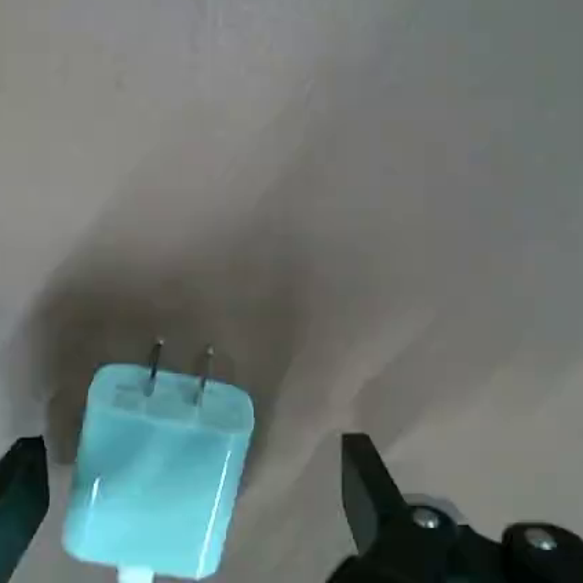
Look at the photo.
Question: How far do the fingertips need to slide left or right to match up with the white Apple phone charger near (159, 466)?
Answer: 0.8 cm left

